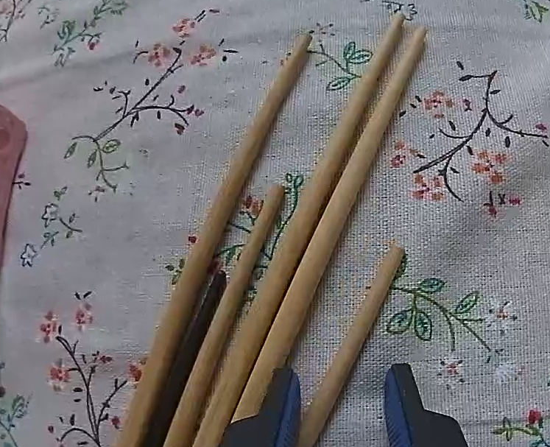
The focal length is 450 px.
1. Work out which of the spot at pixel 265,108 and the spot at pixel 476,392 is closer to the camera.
spot at pixel 476,392
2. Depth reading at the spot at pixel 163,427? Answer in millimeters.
128
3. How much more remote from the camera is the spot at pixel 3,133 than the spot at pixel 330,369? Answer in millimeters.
47
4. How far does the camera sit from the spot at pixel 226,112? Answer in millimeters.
157
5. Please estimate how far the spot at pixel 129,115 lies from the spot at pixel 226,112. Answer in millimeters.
41
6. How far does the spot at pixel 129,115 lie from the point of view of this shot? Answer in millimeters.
167
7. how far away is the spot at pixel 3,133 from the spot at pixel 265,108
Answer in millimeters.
115
